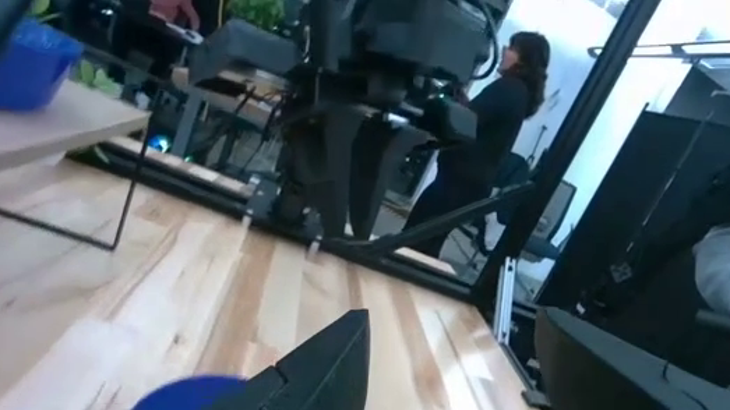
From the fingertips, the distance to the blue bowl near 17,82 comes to 33.5 cm.
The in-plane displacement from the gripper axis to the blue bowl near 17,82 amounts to 26.0 cm left and 6.0 cm up.
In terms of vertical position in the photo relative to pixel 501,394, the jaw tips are further up.
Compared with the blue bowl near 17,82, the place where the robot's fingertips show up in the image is lower.
